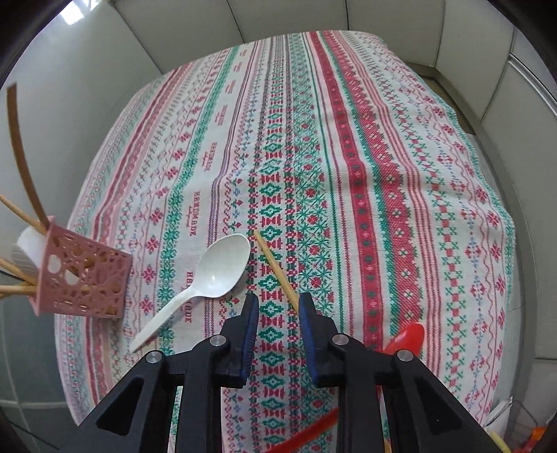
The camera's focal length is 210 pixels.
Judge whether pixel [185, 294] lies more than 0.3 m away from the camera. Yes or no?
no
